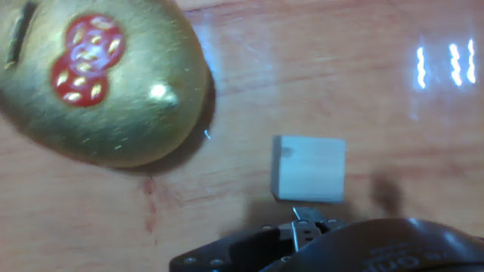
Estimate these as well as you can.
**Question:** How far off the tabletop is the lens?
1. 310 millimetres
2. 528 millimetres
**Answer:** 1

